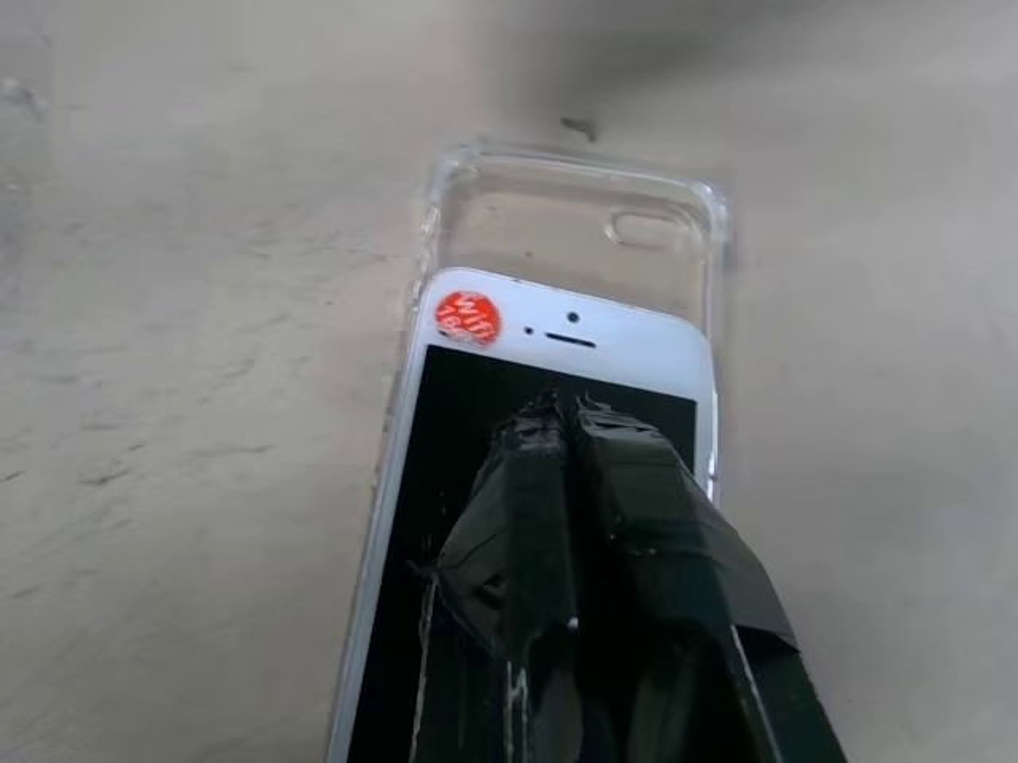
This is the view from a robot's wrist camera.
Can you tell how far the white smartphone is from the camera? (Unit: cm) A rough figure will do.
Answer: 11 cm.
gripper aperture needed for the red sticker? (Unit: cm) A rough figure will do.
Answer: 1 cm.
